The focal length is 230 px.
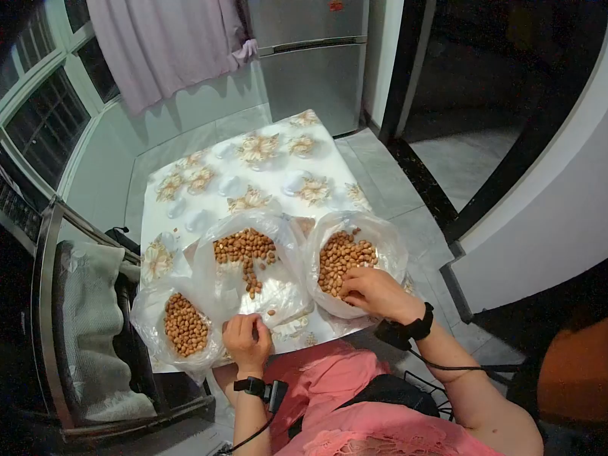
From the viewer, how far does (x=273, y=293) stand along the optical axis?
44.2cm

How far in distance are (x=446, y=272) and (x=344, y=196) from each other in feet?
2.320

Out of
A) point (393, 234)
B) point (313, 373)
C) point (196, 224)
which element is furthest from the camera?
point (196, 224)

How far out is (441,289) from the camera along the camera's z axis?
893 millimetres

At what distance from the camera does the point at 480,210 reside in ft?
2.524

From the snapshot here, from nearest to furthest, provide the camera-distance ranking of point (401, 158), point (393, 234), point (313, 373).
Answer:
point (393, 234)
point (313, 373)
point (401, 158)

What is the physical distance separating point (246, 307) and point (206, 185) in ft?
1.155

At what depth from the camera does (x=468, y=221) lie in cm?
84.9

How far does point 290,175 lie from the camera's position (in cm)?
57.8

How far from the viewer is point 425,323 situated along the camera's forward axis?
0.300 metres

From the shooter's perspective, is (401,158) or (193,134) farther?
(193,134)

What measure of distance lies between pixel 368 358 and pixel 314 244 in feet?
1.124

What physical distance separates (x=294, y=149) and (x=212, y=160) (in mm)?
247

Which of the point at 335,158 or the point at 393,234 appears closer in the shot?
the point at 393,234

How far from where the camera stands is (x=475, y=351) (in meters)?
0.696

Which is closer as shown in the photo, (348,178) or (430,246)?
(348,178)

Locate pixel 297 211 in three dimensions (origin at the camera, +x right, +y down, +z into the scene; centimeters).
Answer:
(-1.5, -3.6, 52.4)

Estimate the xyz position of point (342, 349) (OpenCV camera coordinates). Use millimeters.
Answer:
(87, 289, 493)

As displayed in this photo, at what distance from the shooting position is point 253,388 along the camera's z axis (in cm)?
34.1

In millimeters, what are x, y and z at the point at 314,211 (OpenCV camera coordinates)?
(23, -37, 522)

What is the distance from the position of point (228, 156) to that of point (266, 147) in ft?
0.383

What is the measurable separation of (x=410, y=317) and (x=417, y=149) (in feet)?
4.270

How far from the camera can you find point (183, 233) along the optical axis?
533mm
